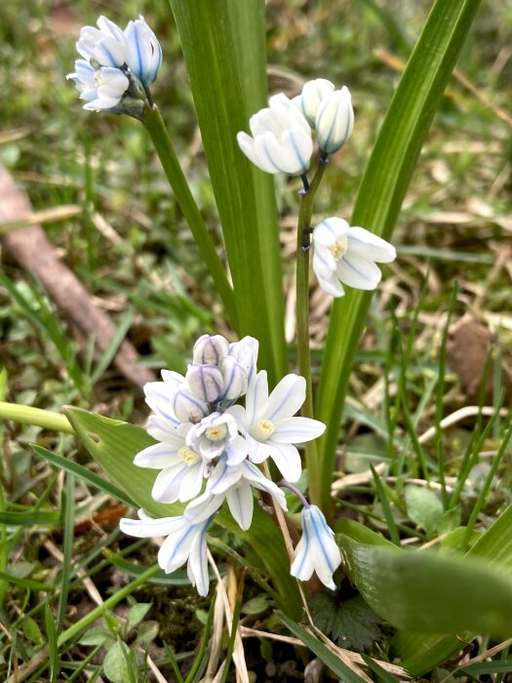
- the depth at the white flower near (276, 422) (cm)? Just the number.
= 21.1
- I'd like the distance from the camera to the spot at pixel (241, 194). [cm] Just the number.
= 23.4
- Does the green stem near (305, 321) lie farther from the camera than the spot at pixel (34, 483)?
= Nope.
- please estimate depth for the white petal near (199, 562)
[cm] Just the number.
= 21.3
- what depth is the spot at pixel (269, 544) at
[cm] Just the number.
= 23.4
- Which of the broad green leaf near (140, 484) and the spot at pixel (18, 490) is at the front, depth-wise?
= broad green leaf near (140, 484)
